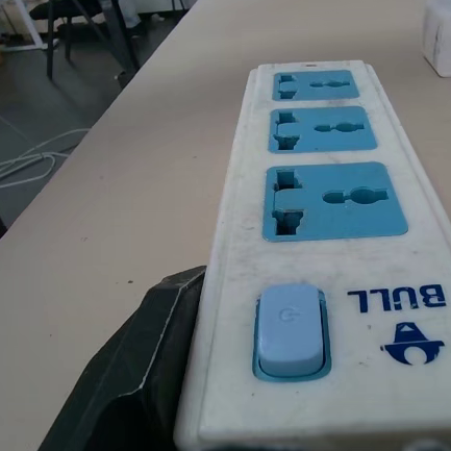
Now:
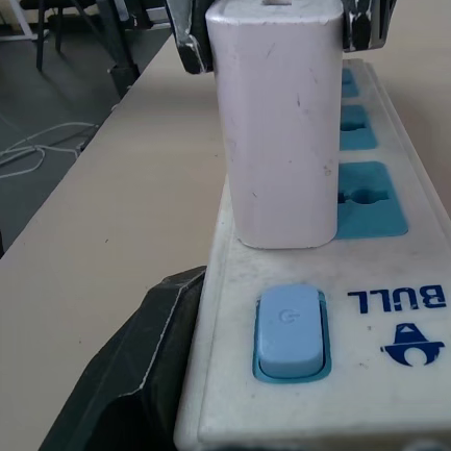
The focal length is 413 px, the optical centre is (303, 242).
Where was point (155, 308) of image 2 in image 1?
on the gripper
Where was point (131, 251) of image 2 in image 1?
[131, 252]
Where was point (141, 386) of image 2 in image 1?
on the gripper
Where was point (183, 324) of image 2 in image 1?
on the gripper
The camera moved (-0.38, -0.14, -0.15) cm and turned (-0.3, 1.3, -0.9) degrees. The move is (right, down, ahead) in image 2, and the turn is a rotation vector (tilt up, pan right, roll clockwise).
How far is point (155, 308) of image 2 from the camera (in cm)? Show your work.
Match in image 1: it moves with the camera, so can't triangulate
Depth ≈ 7.4 cm
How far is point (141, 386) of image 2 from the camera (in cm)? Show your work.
Match in image 1: it moves with the camera, so can't triangulate
Depth ≈ 5.9 cm
